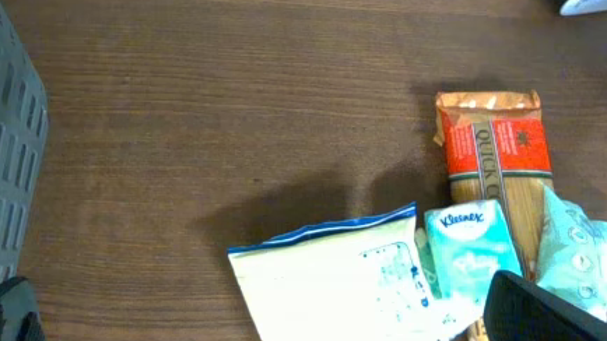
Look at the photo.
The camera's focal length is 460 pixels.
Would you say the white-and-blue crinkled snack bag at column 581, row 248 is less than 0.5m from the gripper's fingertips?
Yes
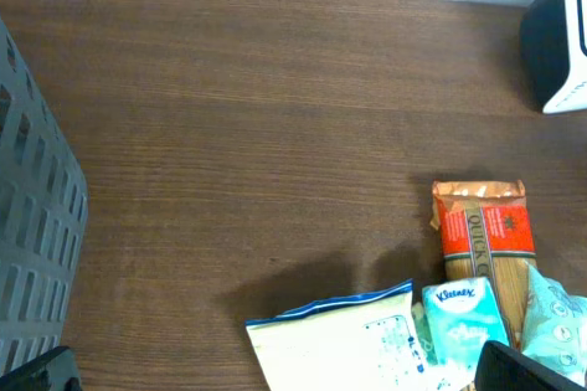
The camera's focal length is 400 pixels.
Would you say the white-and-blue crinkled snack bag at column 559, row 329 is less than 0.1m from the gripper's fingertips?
No
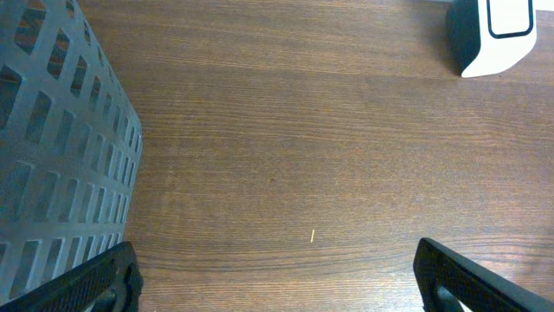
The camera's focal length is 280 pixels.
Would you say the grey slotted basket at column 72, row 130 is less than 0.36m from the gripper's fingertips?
Yes
